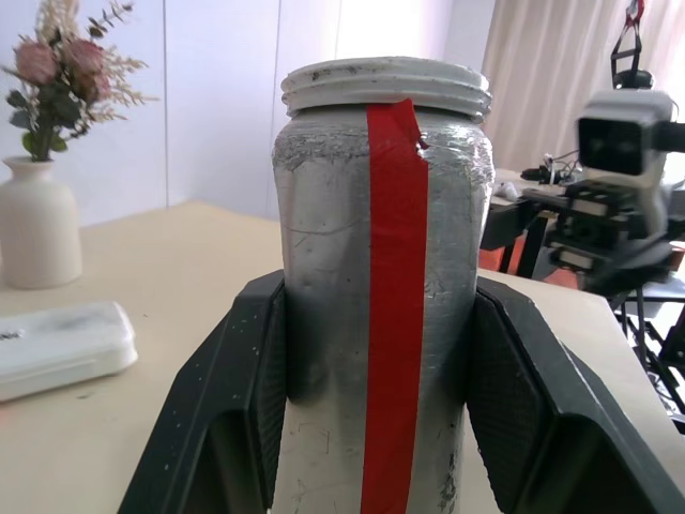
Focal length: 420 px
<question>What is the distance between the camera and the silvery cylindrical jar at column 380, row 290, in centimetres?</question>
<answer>Somewhere near 7.2 cm.</answer>
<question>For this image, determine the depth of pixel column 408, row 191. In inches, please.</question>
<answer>That's 2.7 in.</answer>
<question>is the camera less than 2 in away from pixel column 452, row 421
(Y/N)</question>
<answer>N.</answer>
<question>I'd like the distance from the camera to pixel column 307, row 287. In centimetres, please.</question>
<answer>8.0 cm, roughly.</answer>
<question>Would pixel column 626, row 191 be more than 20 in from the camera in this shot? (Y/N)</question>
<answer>N.</answer>
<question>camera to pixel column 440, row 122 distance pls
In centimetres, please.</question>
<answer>7.3 cm, roughly.</answer>
